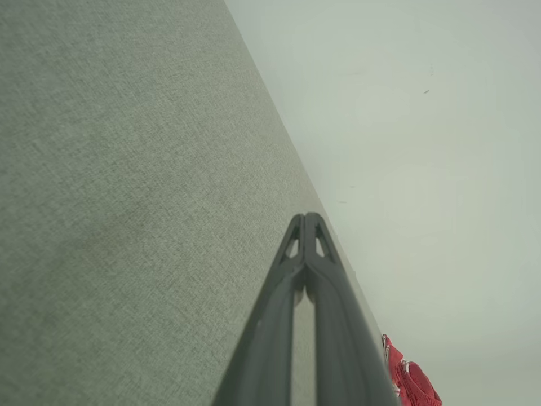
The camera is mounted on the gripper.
**point (434, 340) or point (107, 110) nearer to camera
Answer in a sentence.**
Point (107, 110) is the nearer one.

**I'd like to know how much farther point (514, 162) is than point (178, 175) from where the camera is. Tell me briefly.**
By about 31.6 cm.

**I'd like the distance from the camera to point (214, 340). Tell me briefly.**
Roughly 20.0 cm.

